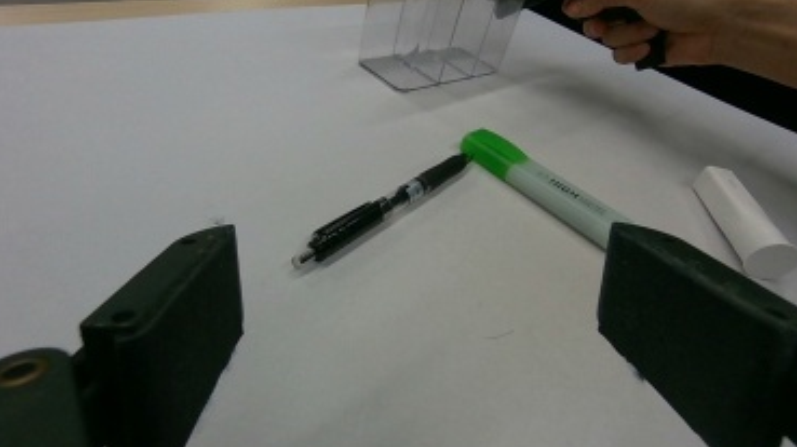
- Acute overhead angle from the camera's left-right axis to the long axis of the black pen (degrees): 50
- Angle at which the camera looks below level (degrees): 40
